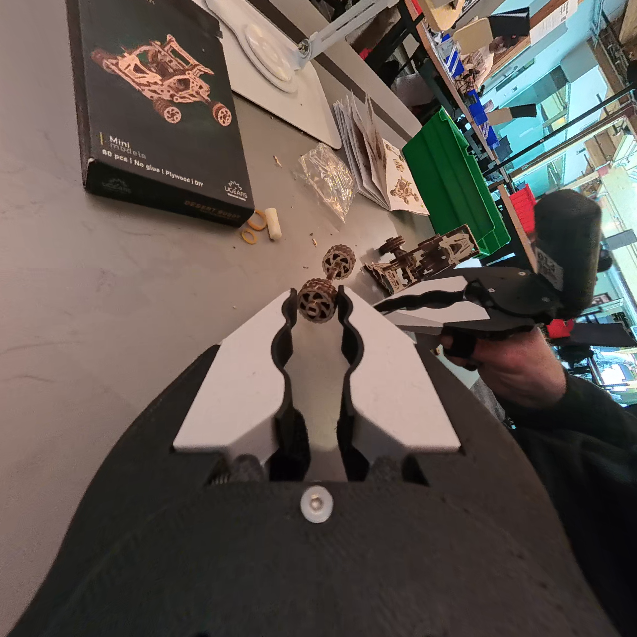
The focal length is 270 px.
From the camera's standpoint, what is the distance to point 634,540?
0.590 ft

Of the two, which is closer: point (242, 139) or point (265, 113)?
point (242, 139)

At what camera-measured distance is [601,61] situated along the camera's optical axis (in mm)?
4558

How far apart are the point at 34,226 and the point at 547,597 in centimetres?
20.4

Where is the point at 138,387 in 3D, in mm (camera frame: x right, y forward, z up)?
(-89, 132, -34)

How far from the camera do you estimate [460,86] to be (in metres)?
2.449

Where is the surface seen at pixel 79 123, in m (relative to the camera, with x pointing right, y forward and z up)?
(-0.129, 0.144, 0.105)

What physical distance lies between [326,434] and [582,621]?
17.4 cm

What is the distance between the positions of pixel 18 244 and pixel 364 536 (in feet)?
0.568

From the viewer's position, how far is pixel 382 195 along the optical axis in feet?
1.312

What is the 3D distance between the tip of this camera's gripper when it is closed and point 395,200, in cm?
36.6

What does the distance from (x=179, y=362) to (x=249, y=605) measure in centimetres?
13.0

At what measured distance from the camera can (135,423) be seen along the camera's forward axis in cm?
6.8

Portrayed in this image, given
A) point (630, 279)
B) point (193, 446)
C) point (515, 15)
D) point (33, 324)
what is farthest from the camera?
point (630, 279)

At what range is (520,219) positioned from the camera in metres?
1.636

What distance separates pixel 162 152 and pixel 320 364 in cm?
17.7

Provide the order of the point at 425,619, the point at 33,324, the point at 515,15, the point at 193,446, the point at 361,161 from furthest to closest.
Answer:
the point at 515,15, the point at 361,161, the point at 33,324, the point at 193,446, the point at 425,619

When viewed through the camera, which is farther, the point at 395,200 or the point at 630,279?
the point at 630,279

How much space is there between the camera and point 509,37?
2269mm

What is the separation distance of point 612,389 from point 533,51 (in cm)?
587.1

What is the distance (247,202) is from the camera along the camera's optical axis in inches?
7.50

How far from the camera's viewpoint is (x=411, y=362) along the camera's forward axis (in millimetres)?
86

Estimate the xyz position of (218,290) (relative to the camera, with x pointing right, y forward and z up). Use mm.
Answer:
(-67, 180, 19)

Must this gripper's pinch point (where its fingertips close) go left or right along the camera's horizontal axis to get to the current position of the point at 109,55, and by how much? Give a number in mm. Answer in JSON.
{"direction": "left", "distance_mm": 118}

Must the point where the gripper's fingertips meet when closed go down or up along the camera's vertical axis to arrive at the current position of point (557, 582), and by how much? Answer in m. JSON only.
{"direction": "down", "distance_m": 0.058}

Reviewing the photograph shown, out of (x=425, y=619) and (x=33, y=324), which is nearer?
(x=425, y=619)

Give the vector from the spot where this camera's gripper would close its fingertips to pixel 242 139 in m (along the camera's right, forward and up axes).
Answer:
(-0.070, 0.093, 0.149)
